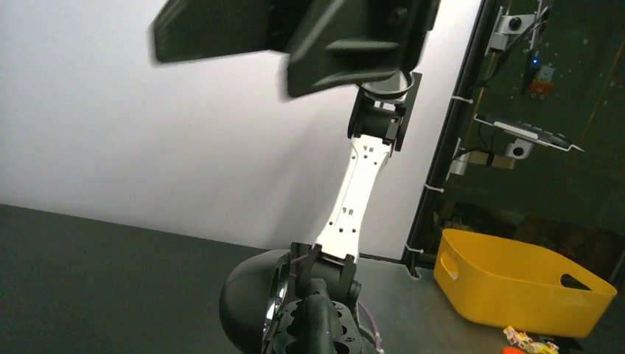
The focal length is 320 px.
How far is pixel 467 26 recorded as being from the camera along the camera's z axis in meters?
0.659

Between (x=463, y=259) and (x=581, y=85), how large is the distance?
2.720 m

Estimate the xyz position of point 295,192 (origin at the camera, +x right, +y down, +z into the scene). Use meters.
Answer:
(-0.046, 0.031, 0.737)

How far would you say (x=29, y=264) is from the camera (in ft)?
1.714

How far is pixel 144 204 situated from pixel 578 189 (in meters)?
3.349

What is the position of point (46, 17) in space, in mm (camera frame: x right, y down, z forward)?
(-521, -315, 616)

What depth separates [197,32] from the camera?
113 mm

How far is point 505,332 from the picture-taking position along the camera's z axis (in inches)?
23.59

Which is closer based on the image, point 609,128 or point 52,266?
point 52,266

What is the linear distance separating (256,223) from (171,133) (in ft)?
0.889

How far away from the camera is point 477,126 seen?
0.717m

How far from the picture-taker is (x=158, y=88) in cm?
66.1

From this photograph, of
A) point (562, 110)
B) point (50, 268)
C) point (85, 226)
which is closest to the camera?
point (50, 268)

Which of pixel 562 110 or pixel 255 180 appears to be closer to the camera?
pixel 255 180

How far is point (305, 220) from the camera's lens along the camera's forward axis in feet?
2.487

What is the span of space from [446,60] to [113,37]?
682 millimetres

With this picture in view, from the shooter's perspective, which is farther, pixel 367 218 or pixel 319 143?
pixel 367 218

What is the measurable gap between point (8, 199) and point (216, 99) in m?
0.522

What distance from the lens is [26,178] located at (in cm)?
69.6

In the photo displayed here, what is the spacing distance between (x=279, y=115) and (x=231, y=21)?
568 millimetres

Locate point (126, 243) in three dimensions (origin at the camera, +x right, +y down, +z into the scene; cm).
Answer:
(-38.0, 12.9, 64.0)

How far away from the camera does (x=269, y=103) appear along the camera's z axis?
680 millimetres

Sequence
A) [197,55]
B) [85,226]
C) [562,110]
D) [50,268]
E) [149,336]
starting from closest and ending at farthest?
[197,55] → [149,336] → [50,268] → [85,226] → [562,110]
